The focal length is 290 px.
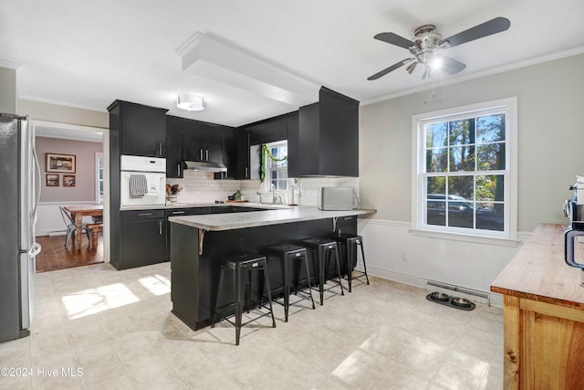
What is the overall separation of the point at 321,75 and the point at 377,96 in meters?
1.09

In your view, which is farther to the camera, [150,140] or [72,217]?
[72,217]

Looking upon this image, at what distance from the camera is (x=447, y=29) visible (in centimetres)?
229

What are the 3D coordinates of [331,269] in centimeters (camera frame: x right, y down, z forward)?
(53, 101, 386)

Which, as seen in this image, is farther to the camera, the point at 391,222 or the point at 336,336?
the point at 391,222

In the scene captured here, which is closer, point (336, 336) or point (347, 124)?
point (336, 336)

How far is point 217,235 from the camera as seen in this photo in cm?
261

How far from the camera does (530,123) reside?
9.33 feet

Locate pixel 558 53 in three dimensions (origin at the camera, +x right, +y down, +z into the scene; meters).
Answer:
(2.47, -1.31, 2.66)

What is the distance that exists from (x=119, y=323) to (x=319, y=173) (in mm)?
2760

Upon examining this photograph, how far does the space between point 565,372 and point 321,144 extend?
319cm

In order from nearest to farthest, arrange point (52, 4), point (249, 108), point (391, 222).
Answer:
1. point (52, 4)
2. point (391, 222)
3. point (249, 108)

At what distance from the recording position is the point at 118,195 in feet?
14.1

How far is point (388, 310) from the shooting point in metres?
2.93

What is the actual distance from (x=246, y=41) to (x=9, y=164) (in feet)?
7.00

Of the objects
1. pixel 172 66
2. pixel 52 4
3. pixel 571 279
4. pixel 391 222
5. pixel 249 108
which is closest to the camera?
pixel 571 279

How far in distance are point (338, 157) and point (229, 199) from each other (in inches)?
119

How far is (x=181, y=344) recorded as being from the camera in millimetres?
2268

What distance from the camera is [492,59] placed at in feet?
9.31

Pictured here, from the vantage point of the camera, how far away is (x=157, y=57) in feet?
9.20

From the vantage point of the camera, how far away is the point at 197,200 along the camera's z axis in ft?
19.1

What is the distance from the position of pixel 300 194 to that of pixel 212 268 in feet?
8.95

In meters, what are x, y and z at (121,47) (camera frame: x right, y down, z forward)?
(-1.54, -1.33, 2.61)
